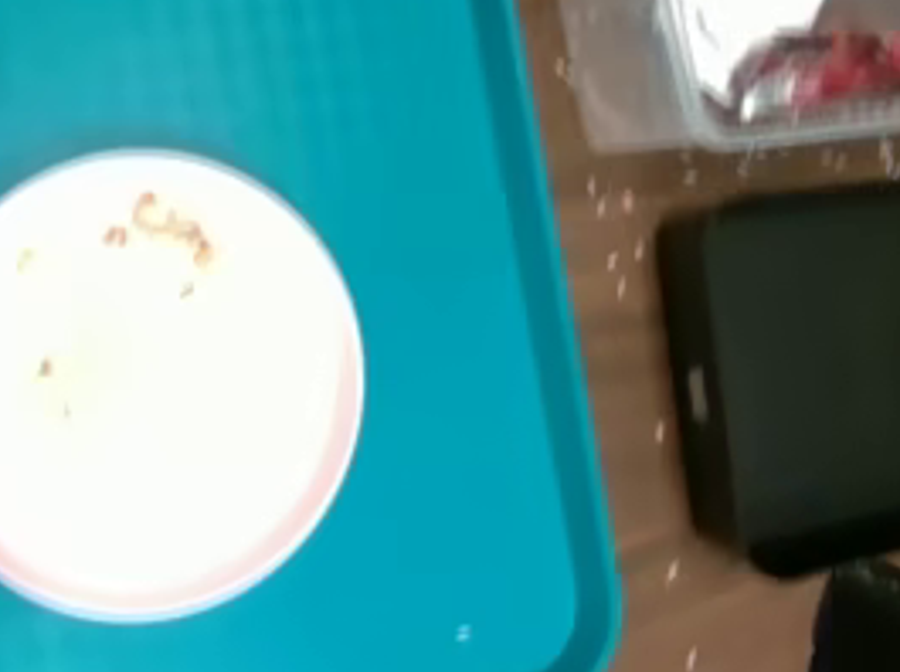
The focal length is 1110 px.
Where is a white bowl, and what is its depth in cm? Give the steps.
Pixel: (134, 381)
Opposite edges: (135, 154), (135, 619)
Span in the image = 619 − 154 = 465 px
Real span ≈ 19.0 cm
Depth = focal length × real span / span in the image = 1110 × 19.0 / 465 = 45.4 cm
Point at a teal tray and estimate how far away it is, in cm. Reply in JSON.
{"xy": [232, 5], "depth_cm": 50.0}
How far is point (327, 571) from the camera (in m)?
0.49
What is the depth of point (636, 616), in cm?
54.0
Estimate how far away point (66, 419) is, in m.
0.45
